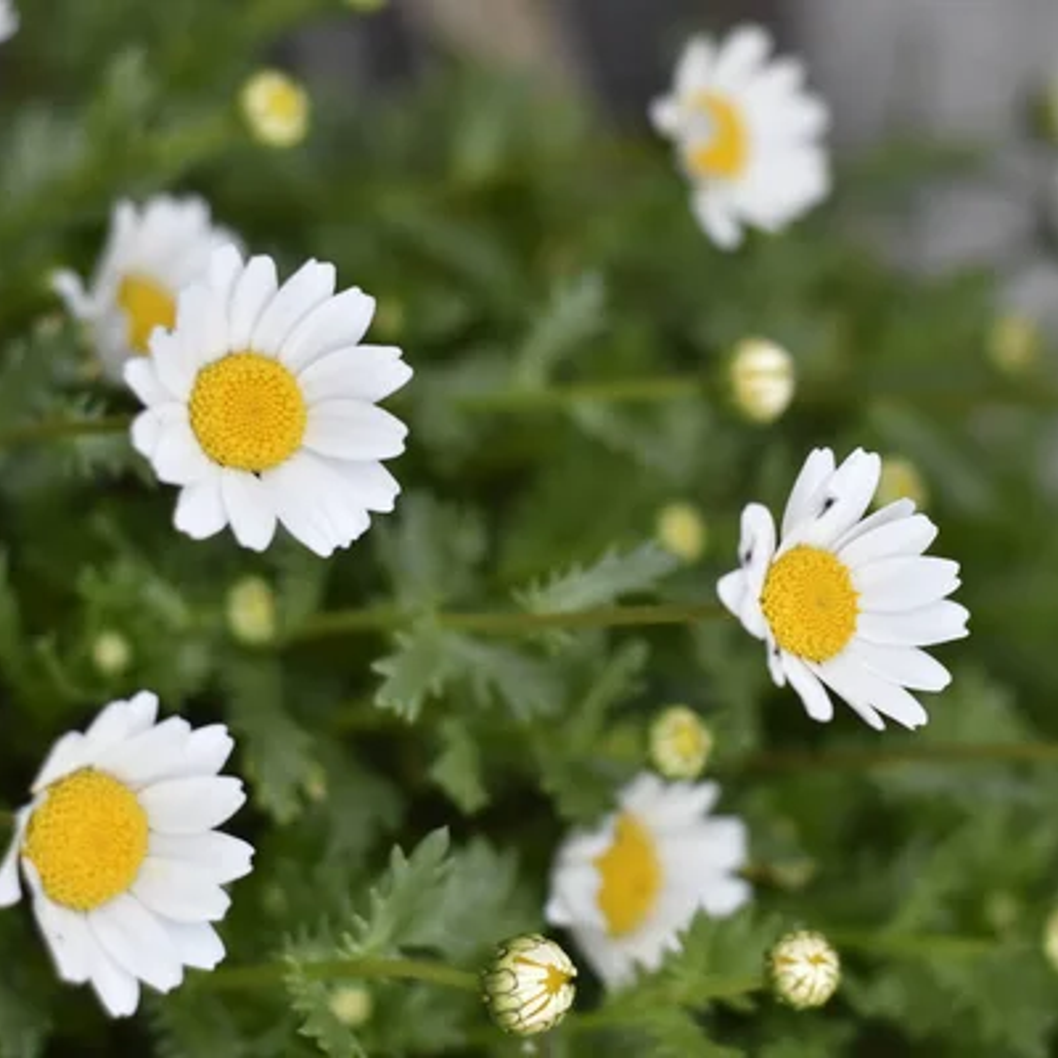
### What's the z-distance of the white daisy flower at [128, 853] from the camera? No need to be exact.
around 271 millimeters

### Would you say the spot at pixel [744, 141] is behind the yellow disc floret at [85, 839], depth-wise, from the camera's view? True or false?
true

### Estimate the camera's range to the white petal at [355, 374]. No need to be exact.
around 273 millimeters

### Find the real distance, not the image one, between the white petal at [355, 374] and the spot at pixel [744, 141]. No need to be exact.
around 87 millimeters

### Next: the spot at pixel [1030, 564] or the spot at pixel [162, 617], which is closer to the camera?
the spot at pixel [162, 617]

